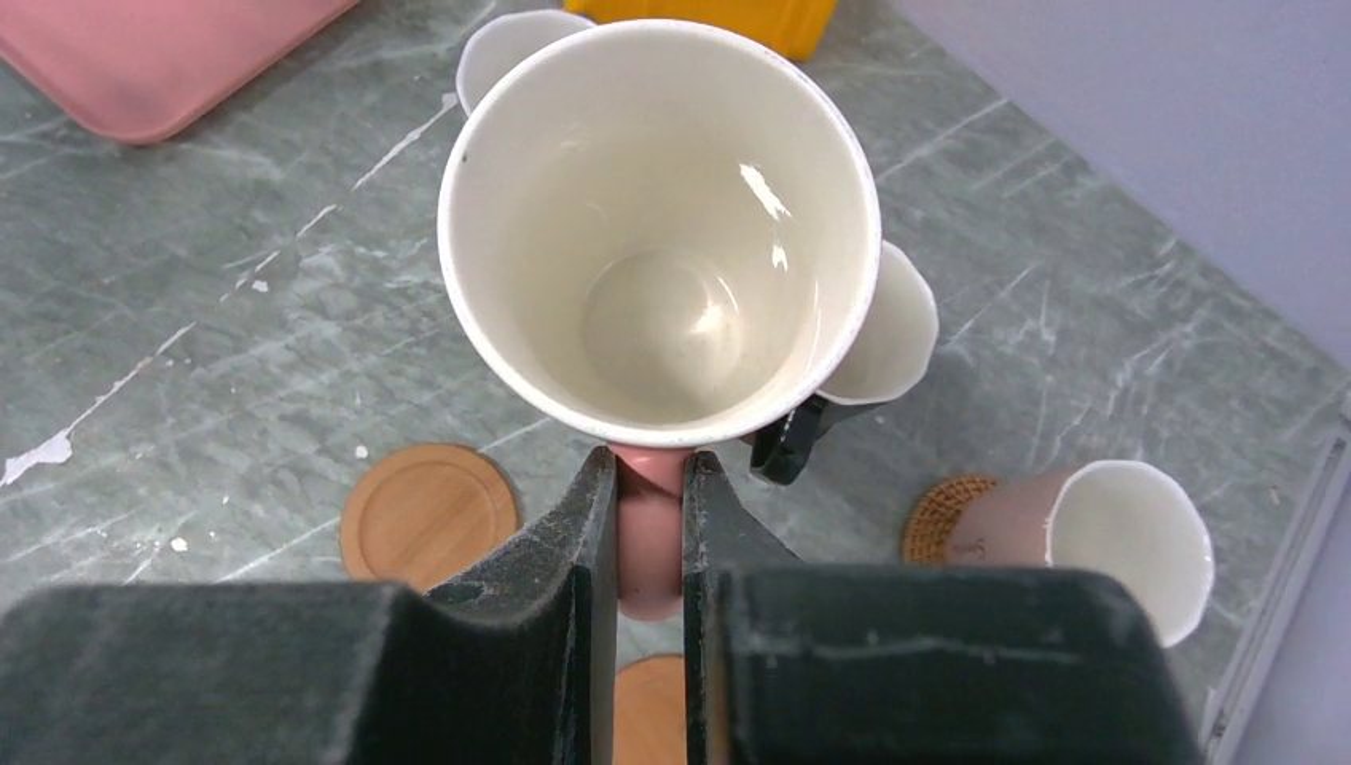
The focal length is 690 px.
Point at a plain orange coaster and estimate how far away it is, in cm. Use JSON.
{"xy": [429, 517], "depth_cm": 36.2}
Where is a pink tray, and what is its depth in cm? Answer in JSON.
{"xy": [137, 62], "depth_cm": 40.4}
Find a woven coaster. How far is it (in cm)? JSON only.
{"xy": [935, 513], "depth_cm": 41.0}
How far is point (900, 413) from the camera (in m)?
0.43
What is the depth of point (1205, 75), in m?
0.42
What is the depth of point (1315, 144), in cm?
41.3
